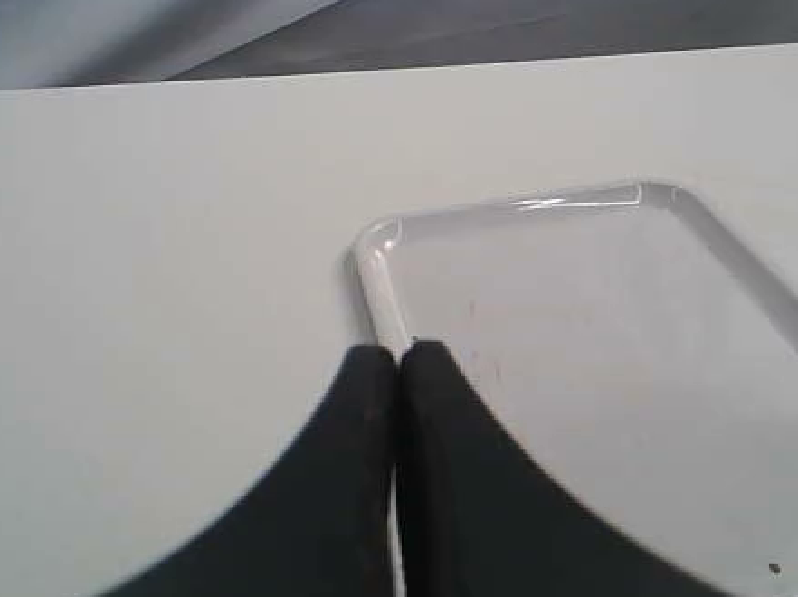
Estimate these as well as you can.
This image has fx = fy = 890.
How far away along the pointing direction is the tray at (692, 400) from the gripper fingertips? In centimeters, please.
Approximately 21.4cm.
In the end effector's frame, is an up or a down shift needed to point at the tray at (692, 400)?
Down.
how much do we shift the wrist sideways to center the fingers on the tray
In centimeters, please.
Right: 12.2cm.
